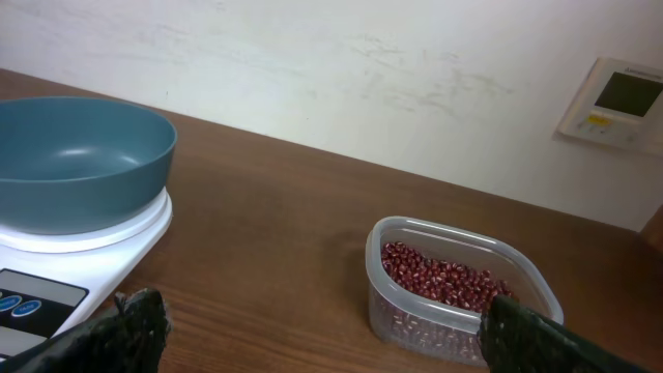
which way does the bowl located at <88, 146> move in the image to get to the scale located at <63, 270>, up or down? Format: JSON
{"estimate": "down"}
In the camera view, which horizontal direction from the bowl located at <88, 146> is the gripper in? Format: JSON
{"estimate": "right"}
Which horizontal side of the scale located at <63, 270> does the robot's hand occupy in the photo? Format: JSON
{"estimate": "right"}
